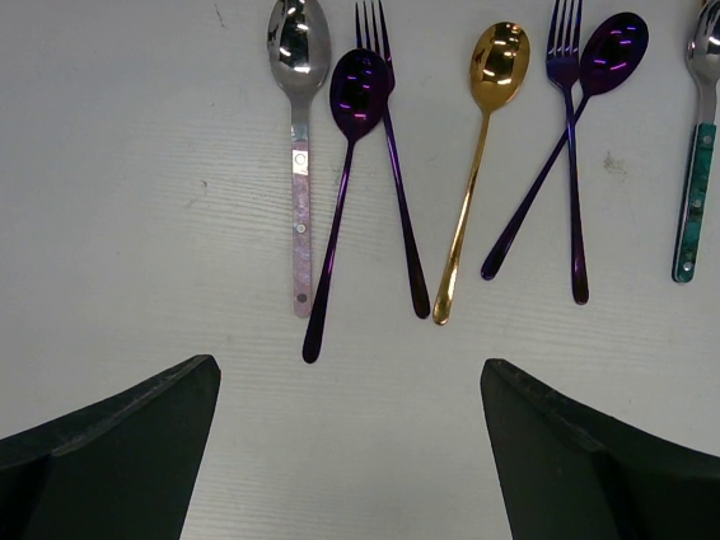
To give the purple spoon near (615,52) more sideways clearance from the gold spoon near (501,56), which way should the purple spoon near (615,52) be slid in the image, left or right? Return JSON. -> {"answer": "right"}
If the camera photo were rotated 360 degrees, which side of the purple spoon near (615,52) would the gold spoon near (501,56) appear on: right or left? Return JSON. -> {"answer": "left"}
